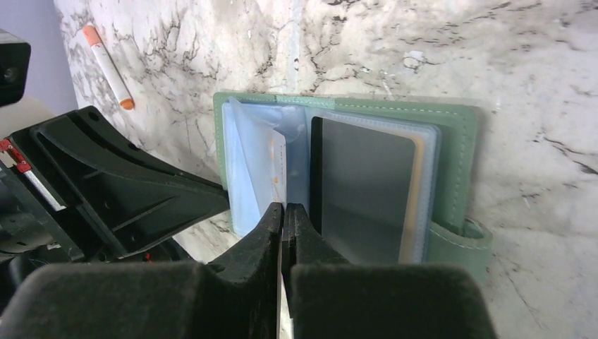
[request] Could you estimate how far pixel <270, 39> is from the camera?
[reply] 162 mm
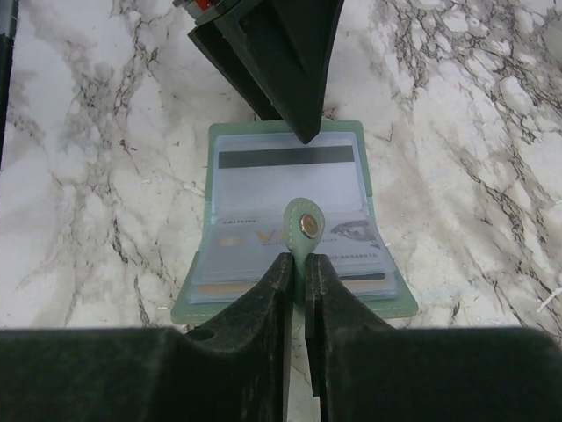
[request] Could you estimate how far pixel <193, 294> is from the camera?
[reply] 172 mm
